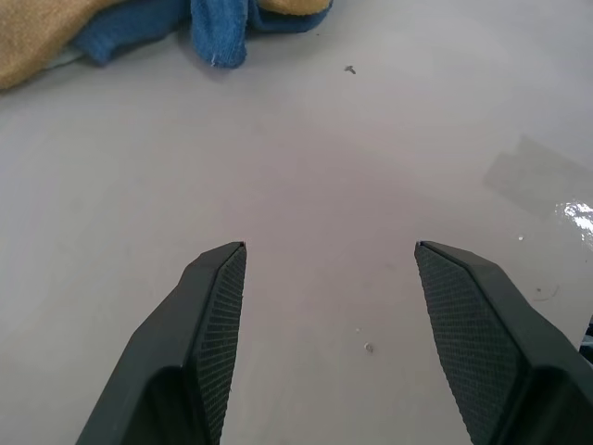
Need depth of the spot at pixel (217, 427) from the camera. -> 7.0 centimetres
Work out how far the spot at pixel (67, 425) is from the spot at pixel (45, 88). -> 17.7 centimetres
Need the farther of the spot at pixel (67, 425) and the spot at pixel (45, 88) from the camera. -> The spot at pixel (45, 88)
